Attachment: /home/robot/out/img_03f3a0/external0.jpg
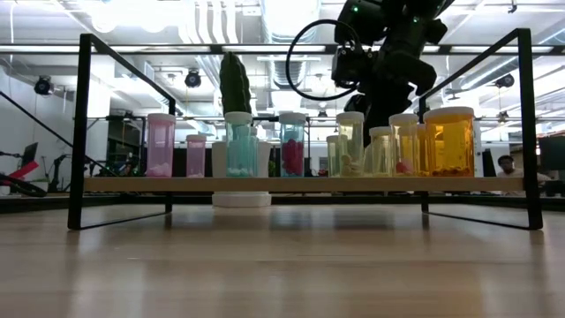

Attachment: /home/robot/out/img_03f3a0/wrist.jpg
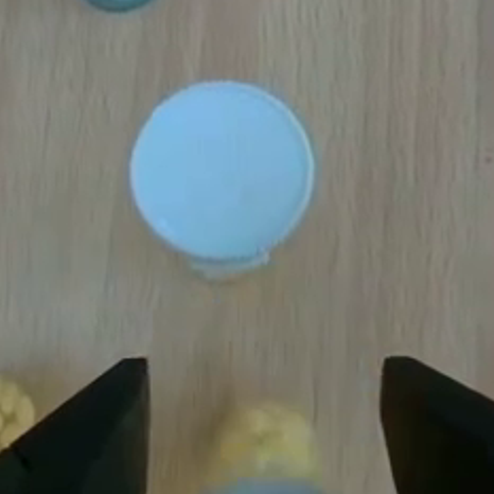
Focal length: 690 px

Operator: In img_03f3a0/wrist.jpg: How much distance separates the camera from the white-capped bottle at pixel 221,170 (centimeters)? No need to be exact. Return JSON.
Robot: {"answer_cm": 10}
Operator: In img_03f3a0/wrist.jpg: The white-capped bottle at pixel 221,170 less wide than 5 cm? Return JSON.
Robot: {"answer": true}
